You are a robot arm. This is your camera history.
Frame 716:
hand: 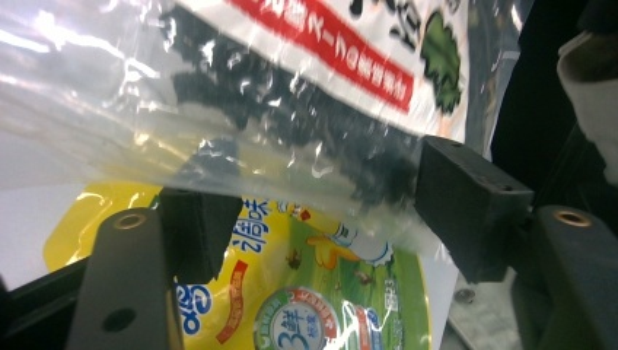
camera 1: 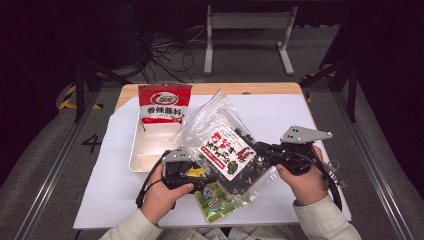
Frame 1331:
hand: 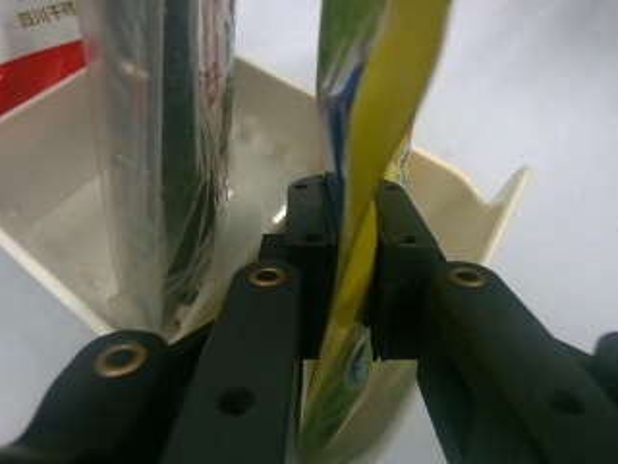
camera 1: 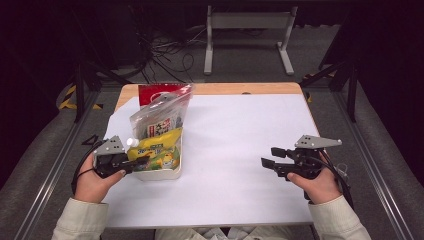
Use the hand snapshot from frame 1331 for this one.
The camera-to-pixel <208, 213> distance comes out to 12.6 centimeters.
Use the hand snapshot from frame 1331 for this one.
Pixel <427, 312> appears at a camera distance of 8.0 centimeters.
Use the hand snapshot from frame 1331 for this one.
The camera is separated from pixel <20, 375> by 18.0 centimeters.
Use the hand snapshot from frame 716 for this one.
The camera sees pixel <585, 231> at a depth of 6.5 centimeters.
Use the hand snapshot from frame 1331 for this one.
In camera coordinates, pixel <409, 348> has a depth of 8.6 centimeters.
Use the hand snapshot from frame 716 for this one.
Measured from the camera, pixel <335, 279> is 17.4 centimeters away.
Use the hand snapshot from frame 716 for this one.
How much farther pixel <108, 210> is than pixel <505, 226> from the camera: 8.5 centimeters.
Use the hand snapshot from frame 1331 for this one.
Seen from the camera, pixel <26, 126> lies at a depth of 18.6 centimeters.
